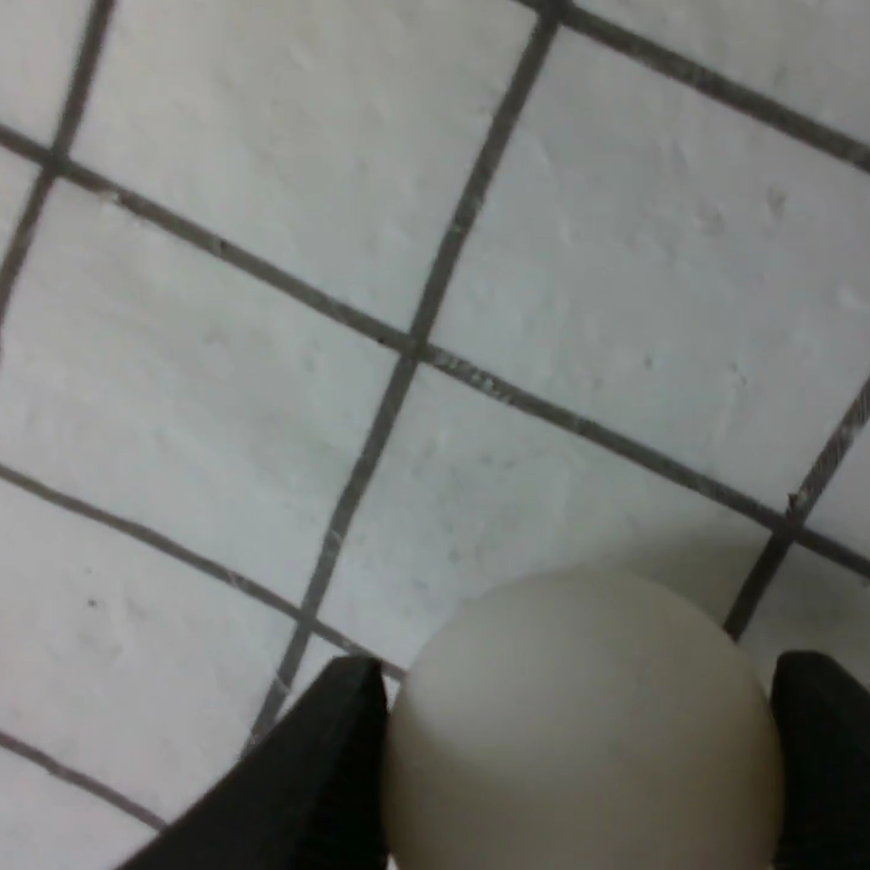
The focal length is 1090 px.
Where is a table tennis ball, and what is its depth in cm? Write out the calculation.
Position in the image: (583, 738)
Edges: (389, 720), (772, 720)
Apparent size = 772 − 389 = 383 px
Real size ≈ 3.6 cm
Distance = focal length × real size ÷ apparent size = 1090 × 3.6 ÷ 383 = 10.2 cm
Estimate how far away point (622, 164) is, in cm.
11.4
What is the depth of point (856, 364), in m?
0.115
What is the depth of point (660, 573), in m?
0.125
